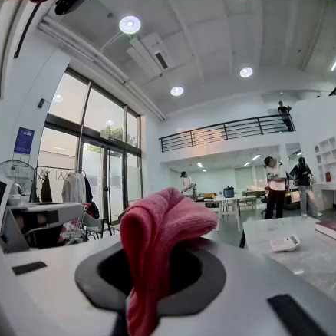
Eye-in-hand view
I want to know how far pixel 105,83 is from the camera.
I'd estimate 308.0 centimetres.
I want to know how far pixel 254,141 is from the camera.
I'd estimate 410.8 centimetres.
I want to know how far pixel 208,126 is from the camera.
I'd estimate 502.1 centimetres.
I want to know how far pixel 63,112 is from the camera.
I'd estimate 219.1 centimetres.
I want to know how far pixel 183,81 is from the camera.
I'd estimate 474.1 centimetres.
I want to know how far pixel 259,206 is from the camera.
I'd estimate 418.1 centimetres.
